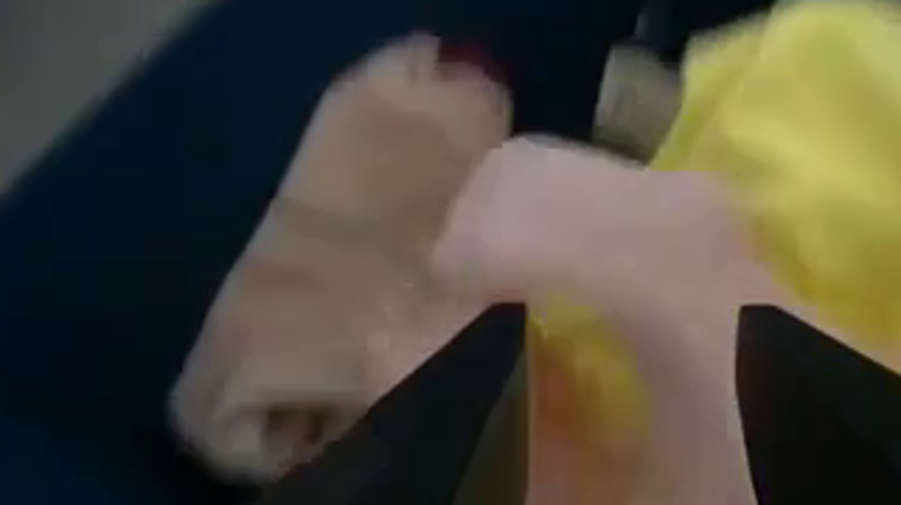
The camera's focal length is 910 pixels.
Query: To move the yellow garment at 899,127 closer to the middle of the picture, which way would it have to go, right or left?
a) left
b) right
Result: a
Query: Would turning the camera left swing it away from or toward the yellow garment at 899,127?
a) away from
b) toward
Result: a
